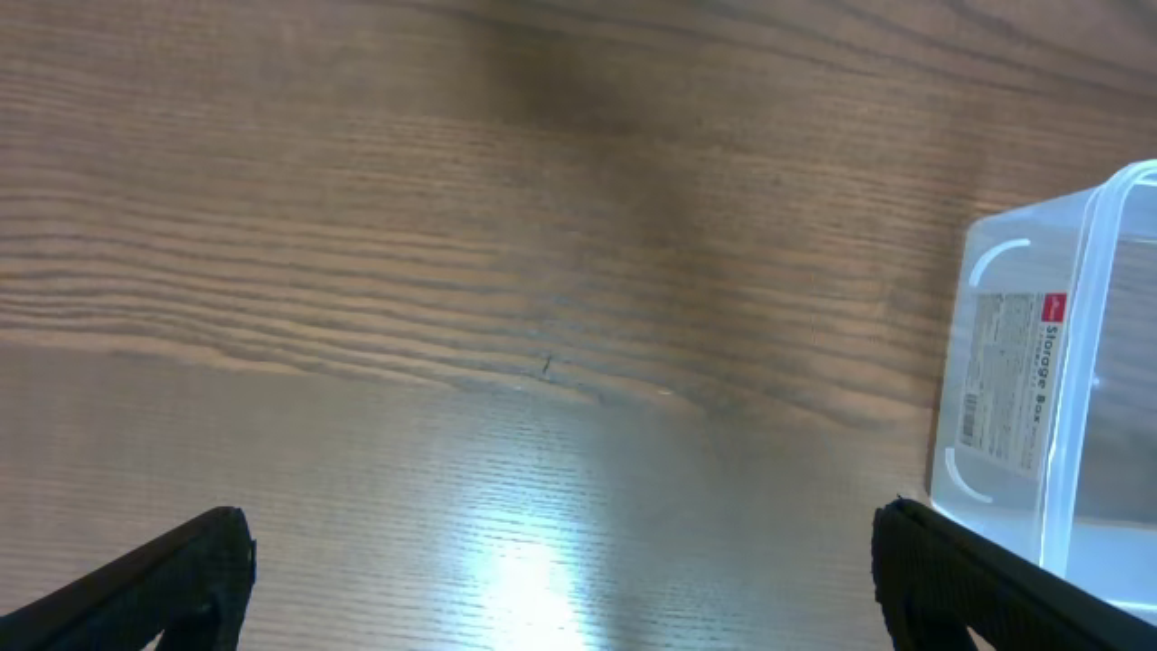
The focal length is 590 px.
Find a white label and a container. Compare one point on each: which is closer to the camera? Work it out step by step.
White label: at (1015, 364), depth ≈ 25.3 cm
Container: at (1045, 427), depth ≈ 22.7 cm
Compare the depths: 22.7 < 25.3
Answer: container
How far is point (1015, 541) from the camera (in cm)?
24.5
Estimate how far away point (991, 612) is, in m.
0.07
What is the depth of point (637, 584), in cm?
32.7
